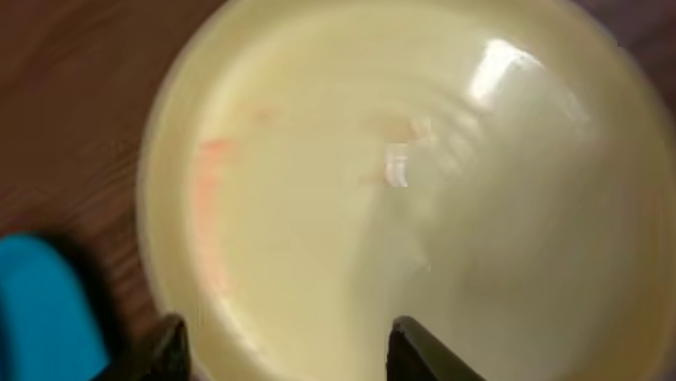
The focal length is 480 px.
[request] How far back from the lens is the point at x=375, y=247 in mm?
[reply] 181
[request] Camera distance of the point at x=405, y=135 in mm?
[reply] 172
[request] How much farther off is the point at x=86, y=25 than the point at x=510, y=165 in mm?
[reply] 56
